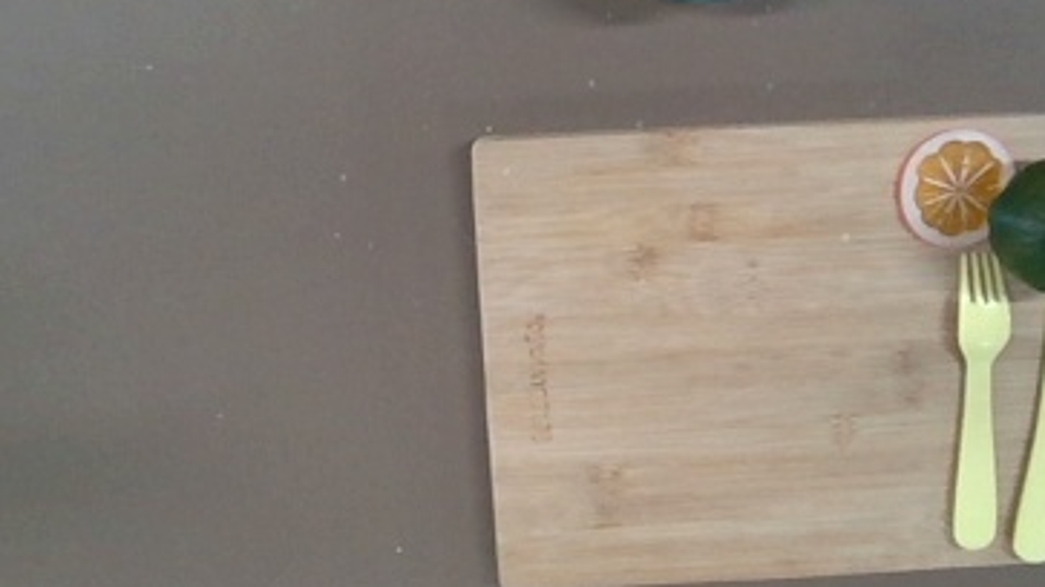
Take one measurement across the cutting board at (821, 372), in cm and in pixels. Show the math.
Physical span ≈ 23.8 cm
Edge pixels: (810, 125), (831, 574)
Span in pixels = √((831 - 810)² + (574 - 125)²) = 449 px
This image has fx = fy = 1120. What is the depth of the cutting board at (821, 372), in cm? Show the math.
Depth = focal length × physical span / span in pixels = 1120 × 23.8 / 449 = 59.4 cm
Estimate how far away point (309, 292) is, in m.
0.563
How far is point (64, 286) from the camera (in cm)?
56.1
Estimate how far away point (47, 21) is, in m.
0.533
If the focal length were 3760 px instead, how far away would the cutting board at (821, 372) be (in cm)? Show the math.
Depth = focal length × physical span / span in pixels = 3760 × 23.8 / 449 = 199.3 cm
